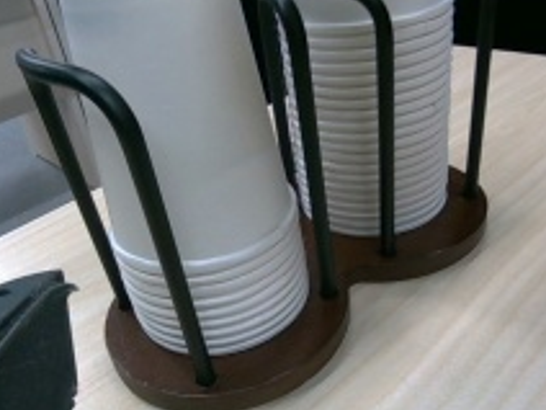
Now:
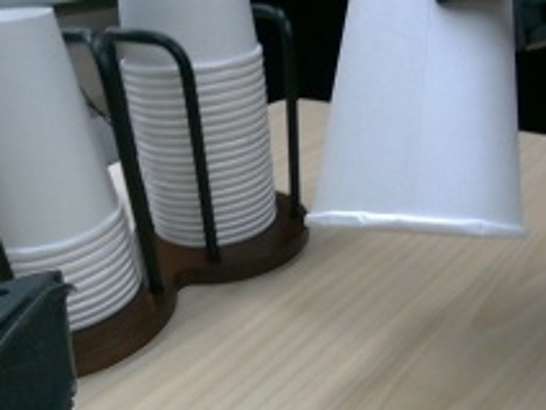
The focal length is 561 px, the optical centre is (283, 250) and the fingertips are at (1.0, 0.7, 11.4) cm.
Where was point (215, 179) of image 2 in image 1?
[400, 157]
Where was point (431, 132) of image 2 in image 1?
out of view
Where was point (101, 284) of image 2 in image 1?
[275, 296]
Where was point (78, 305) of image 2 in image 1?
[249, 323]
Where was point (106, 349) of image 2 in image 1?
[288, 374]
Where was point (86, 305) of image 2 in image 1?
[257, 322]
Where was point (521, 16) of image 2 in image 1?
out of view
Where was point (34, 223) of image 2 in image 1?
[211, 230]
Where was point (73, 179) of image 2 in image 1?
[251, 175]
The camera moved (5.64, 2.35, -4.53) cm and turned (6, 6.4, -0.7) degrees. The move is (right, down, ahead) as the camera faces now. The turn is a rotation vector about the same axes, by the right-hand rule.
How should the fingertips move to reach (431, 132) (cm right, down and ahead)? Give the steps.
In image 1: out of view, so can't triangulate
Depth by eye ≈ 16.6 cm
Right of the camera = (x - centre x) * depth / focal length = (431 - 283) * 16.6 / 561 = 4.4 cm
Down from the camera = (y - centre y) * depth / focal length = (132 - 250) * 16.6 / 561 = -3.5 cm
From the fingertips = (right, down, depth) - fingertips = (4.4, -3.5, 16.6) - (1.0, 0.7, 11.4) = (3.4, -4.2, 5.2) cm
Is that point where the fingertips would close? no
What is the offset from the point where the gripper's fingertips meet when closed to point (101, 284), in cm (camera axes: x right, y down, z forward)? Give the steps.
In image 1: (275, 296)
Lens distortion: small
Corrected for the turn = (275, 296) rotated by (-6, -6.4, 0.7) degrees = (210, 356)
Parallax in x = 210 - 101 = 109 px
Pixels from centre = 210 - 283 = -73 px
Depth = (focal length * move right - pixels from centre * move ahead) / parallax = (561 * 5.64 - (-73) * (-4.53)) / 109 = (3164.04 - 330.69) / 109 = 2833.35 / 109 = 26.0 cm
Right of the camera = (x - centre x) * depth / focal length = (101 - 283) * 26.0 / 561 = -8.4 cm
Down from the camera = (y - centre y) * depth / focal length = (284 - 250) * 26.0 / 561 = 1.6 cm
From the fingertips = (right, down, depth) - fingertips = (-8.4, 1.6, 26.0) - (1.0, 0.7, 11.4) = (-9.4, 0.9, 14.6) cm
Is that point where the fingertips would close? no
